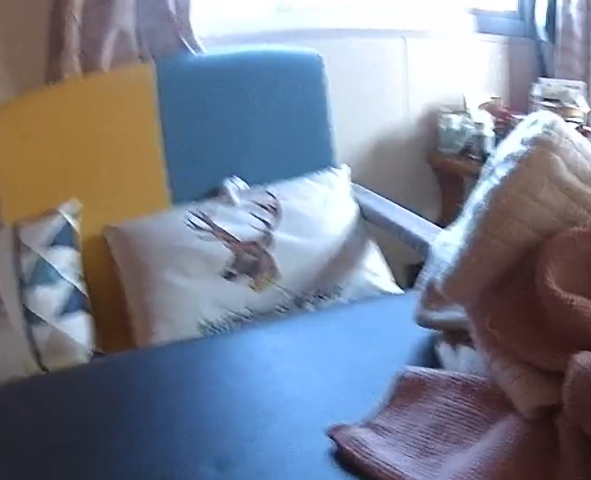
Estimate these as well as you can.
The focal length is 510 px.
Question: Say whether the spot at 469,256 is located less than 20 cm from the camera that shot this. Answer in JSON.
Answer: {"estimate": false}

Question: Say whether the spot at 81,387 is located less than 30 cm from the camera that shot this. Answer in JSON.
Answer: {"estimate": false}

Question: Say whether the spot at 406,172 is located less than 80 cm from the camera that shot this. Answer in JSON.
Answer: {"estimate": false}

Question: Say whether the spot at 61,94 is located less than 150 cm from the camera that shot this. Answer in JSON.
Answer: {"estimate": true}

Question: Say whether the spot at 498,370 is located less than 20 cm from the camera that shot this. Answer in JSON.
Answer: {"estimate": false}

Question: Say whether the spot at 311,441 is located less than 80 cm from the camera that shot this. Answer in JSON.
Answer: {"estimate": true}

